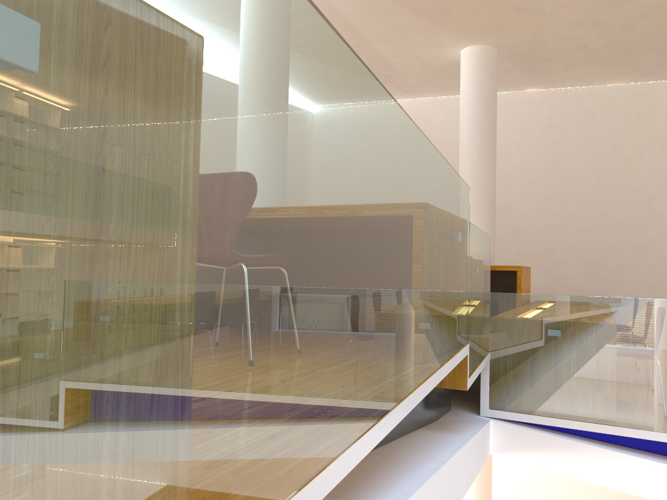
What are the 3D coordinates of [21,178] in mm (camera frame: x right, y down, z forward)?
(-222, -51, 411)

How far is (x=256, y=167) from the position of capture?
29.4 inches

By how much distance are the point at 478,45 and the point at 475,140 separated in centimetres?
111

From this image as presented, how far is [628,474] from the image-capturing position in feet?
11.0

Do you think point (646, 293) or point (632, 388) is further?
point (646, 293)

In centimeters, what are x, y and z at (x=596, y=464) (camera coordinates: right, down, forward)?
(157, 128, 345)

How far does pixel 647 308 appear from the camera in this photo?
11.1 ft

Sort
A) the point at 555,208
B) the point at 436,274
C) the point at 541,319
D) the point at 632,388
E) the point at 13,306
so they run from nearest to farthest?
the point at 13,306
the point at 436,274
the point at 632,388
the point at 541,319
the point at 555,208

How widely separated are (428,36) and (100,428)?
21.9 ft

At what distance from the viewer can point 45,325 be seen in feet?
1.42

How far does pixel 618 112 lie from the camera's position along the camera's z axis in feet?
25.0

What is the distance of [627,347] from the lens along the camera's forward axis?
3435 mm

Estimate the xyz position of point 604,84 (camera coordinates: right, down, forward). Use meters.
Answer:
(3.60, -2.20, 7.67)

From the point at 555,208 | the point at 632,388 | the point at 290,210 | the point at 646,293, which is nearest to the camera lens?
the point at 290,210

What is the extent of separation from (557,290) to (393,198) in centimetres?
707

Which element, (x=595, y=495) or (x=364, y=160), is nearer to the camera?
(x=364, y=160)

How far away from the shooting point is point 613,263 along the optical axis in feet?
24.8

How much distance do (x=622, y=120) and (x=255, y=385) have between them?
810 centimetres

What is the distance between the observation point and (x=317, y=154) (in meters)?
0.94

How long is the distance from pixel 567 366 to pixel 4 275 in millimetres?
3676

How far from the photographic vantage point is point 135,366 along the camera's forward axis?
0.53 metres

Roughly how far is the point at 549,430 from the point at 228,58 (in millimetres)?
3638

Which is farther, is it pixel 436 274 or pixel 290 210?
pixel 436 274
